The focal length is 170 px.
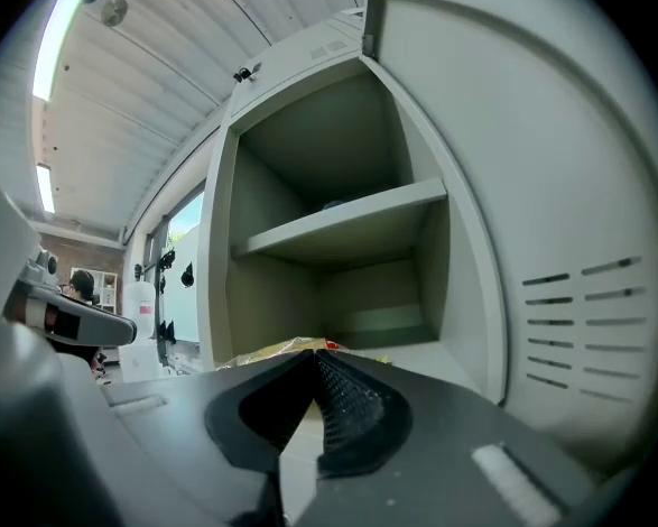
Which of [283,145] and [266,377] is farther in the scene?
[283,145]

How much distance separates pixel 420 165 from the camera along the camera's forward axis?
0.190m

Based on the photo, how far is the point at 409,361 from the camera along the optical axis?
0.714 feet

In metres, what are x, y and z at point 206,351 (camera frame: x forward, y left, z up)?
(0.148, 0.135, -0.098)

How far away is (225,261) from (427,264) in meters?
0.331

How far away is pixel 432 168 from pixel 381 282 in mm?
362

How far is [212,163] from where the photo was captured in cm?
20.9

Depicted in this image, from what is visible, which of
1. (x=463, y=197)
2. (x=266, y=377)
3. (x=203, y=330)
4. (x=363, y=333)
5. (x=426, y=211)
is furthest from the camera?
(x=363, y=333)

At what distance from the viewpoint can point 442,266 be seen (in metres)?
0.213

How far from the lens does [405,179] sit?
0.308 metres

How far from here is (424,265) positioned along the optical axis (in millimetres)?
326

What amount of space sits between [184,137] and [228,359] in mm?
2319

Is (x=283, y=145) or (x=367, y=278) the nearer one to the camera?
(x=283, y=145)

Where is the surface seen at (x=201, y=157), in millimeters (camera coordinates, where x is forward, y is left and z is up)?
(1274, 1258, 1077)

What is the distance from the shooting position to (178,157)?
1252 mm

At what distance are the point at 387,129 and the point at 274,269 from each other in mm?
358

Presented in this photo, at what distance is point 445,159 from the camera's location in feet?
0.314

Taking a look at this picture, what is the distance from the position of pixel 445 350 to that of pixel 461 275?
0.153 metres

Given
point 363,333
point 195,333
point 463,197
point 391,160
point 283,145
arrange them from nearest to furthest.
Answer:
point 463,197 < point 283,145 < point 391,160 < point 363,333 < point 195,333

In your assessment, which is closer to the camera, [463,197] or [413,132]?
[463,197]

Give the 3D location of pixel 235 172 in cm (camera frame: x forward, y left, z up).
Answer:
(24.3, 15.5, 15.6)

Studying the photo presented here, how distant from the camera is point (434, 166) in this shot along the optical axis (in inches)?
5.88

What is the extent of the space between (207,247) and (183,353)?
87.02 inches
